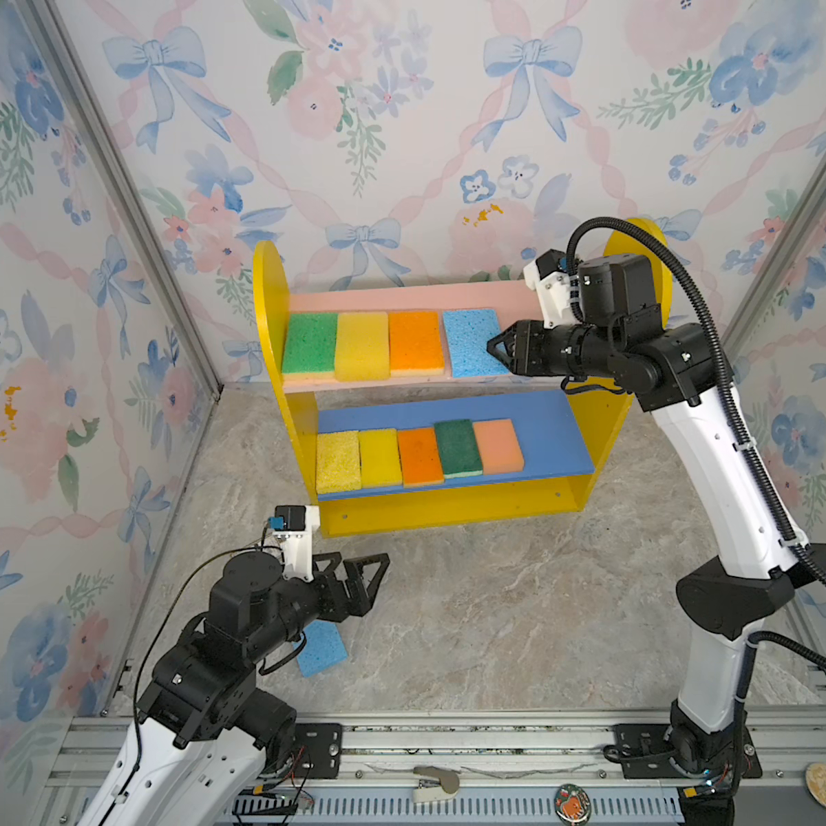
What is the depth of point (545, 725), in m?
0.791
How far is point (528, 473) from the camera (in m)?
0.903
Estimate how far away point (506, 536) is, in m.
0.986
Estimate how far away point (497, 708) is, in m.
0.799
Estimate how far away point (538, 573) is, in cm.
93.8
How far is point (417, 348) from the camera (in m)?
0.685
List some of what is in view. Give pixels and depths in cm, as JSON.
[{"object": "orange scrub sponge", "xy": [418, 452], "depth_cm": 91.0}, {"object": "porous yellow sponge", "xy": [338, 452], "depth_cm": 91.1}, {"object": "yellow scrub sponge", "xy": [380, 449], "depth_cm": 91.7}, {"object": "dark green scrub sponge", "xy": [456, 440], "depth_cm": 92.4}, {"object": "bright green scrub sponge", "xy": [309, 342], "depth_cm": 68.7}, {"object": "pink orange sponge", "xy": [500, 450], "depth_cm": 91.1}]
